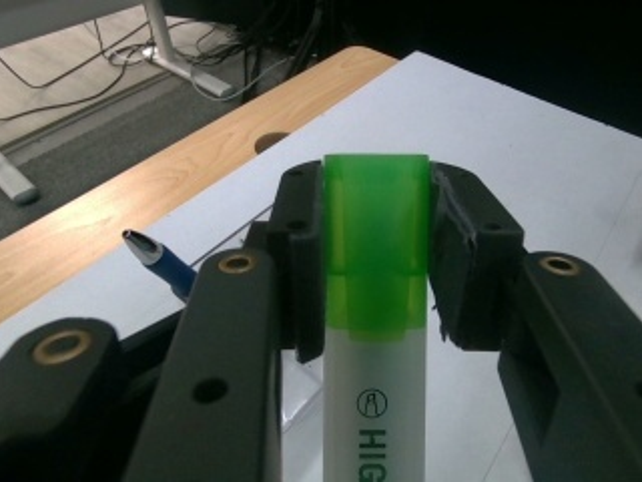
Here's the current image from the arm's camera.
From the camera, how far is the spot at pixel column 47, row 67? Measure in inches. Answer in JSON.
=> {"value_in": 69.4}
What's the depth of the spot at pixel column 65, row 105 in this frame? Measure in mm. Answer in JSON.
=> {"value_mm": 1582}
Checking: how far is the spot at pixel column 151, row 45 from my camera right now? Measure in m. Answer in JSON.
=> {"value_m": 1.814}
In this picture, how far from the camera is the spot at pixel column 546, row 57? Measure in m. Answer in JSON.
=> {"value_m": 1.021}
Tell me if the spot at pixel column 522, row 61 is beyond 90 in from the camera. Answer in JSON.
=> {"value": false}
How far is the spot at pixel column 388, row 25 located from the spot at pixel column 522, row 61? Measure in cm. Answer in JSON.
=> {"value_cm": 43.4}
